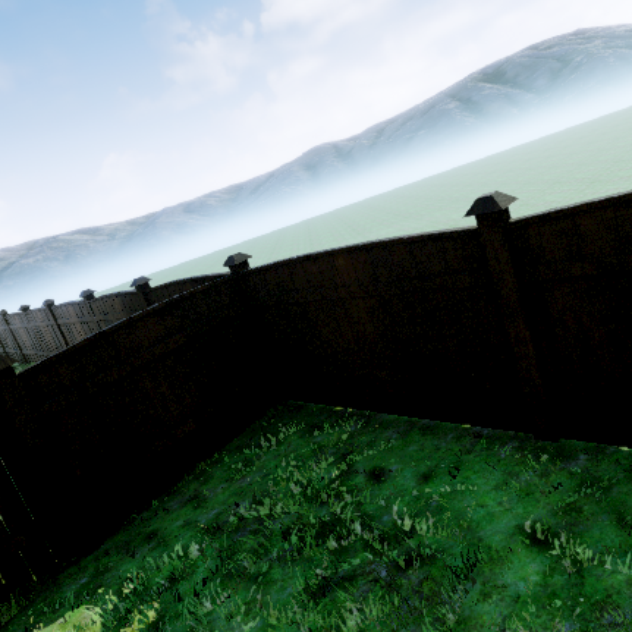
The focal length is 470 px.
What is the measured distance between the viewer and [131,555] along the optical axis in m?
4.74

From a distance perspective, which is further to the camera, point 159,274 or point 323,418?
point 159,274

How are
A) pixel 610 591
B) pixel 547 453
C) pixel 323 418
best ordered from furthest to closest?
pixel 323 418 > pixel 547 453 > pixel 610 591

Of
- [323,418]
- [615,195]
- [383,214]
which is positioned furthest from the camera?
[383,214]

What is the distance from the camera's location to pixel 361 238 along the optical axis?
21.6 m

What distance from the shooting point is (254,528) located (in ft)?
14.7

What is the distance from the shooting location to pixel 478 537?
11.7 ft

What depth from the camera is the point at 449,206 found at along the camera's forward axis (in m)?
22.2

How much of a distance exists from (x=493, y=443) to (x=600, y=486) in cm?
100

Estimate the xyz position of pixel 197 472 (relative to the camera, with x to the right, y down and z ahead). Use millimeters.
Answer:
(-1451, 1898, 5842)

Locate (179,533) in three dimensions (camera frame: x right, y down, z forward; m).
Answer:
(-1.37, 2.17, 4.84)

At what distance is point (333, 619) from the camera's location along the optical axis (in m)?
3.19

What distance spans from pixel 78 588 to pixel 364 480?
2883 millimetres

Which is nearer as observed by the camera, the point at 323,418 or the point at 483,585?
the point at 483,585

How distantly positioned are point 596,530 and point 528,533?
0.43 meters

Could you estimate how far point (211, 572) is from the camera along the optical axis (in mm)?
4077

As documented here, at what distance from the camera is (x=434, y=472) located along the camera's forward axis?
4.39 m

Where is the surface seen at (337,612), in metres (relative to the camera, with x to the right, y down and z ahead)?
(0.15, 2.04, 3.38)

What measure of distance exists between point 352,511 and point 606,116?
2081 inches

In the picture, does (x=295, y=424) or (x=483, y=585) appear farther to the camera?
(x=295, y=424)

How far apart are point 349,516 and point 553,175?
21.1m

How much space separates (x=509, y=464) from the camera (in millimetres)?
4167

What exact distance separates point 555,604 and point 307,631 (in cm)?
156
